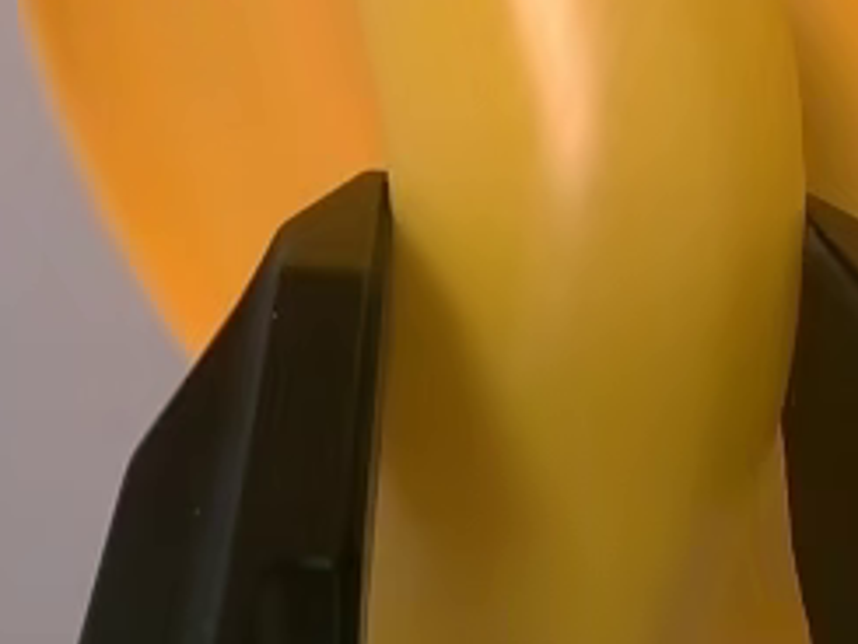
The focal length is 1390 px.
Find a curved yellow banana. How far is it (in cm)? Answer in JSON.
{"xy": [579, 33], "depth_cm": 10.4}
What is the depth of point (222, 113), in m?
0.206
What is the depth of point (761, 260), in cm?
11.0
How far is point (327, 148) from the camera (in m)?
0.202
